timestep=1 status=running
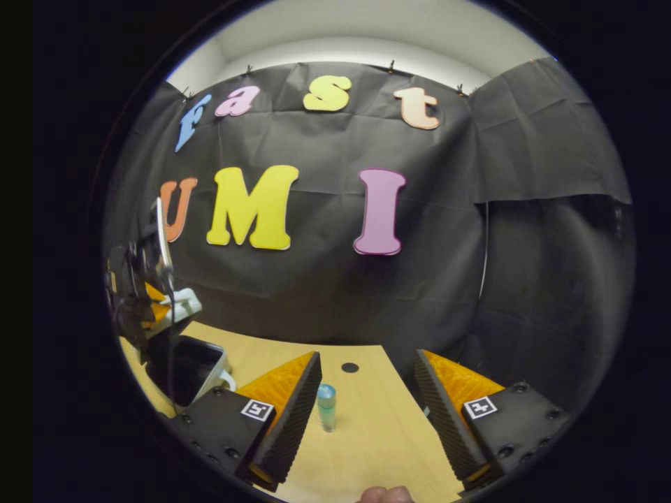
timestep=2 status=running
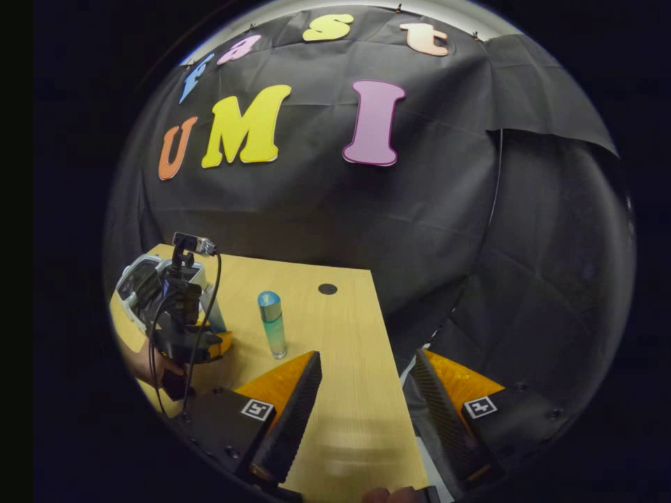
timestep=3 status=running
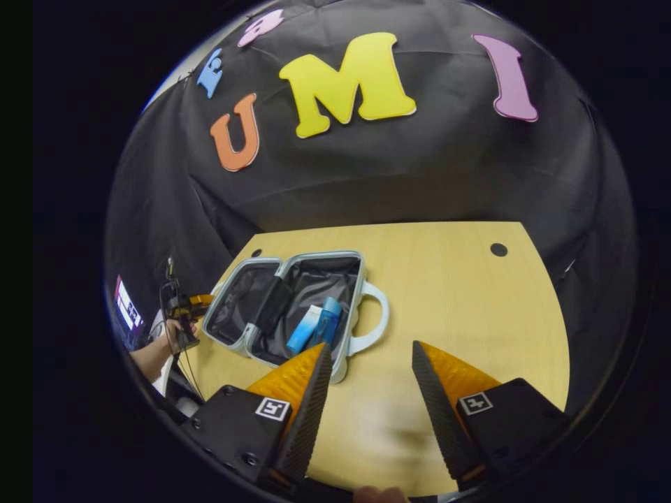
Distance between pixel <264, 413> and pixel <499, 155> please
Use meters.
about 0.758 metres
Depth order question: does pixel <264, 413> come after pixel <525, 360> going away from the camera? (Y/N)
N
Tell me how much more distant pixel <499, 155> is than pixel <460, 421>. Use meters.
about 0.429 metres
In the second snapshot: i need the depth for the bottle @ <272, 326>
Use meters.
about 0.362 metres
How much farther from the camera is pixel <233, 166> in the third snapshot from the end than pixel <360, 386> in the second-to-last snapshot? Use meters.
0.388 metres
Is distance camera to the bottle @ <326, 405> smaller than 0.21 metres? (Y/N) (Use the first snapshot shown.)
N
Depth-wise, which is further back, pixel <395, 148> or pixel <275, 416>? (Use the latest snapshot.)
pixel <395, 148>
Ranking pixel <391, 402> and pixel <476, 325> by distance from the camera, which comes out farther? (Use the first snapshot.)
pixel <476, 325>
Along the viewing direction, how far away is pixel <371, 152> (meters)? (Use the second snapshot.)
about 0.644 metres
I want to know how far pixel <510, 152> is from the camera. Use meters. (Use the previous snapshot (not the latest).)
about 0.574 metres
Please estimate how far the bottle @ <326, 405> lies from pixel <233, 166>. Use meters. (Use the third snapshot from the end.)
about 0.865 metres
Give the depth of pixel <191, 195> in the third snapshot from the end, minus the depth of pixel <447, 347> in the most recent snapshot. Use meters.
0.366 metres
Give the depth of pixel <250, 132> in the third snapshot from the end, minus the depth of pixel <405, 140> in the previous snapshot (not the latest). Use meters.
0.108 metres
